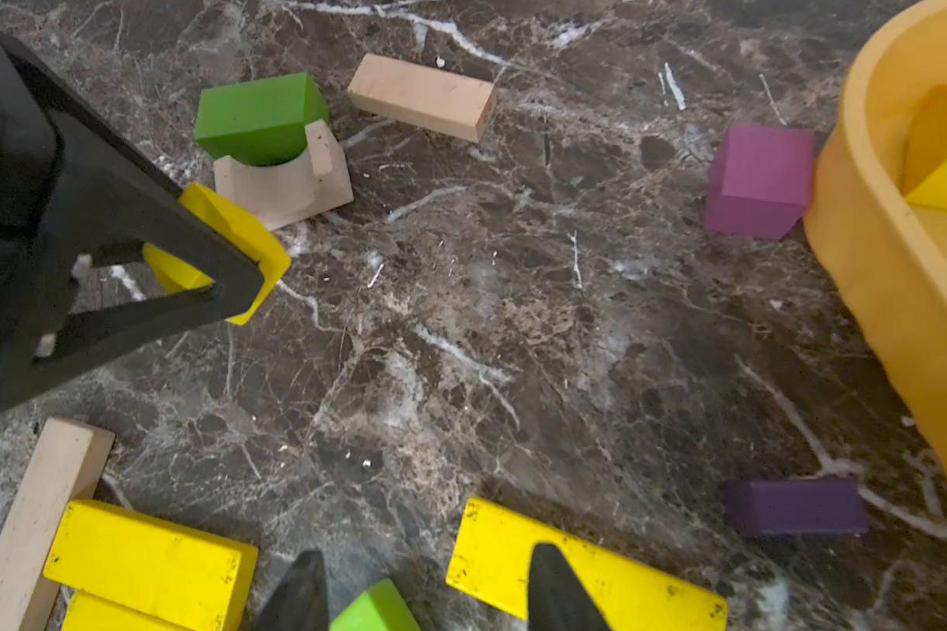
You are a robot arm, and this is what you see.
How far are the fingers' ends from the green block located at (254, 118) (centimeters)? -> 22.5
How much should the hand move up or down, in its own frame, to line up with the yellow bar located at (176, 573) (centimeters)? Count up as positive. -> -10.8
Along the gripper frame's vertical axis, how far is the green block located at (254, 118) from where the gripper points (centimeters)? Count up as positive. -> 3.6
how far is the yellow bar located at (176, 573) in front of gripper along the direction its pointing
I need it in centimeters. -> 7.6
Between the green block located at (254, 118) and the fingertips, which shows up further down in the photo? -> the fingertips
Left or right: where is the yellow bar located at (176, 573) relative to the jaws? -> left
